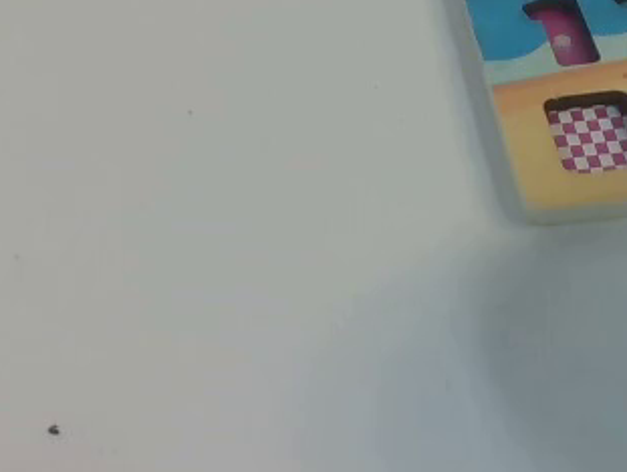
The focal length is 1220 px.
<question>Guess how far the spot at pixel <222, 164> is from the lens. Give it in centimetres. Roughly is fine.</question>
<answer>Looks like 34 cm.</answer>
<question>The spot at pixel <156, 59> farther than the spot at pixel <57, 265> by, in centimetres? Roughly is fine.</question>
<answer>Around 7 cm deeper.</answer>
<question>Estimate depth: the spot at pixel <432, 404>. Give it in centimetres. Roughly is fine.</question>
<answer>Estimated at 27 cm.</answer>
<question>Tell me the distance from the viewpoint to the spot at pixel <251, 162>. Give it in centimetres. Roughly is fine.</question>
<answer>It's 34 cm away.</answer>
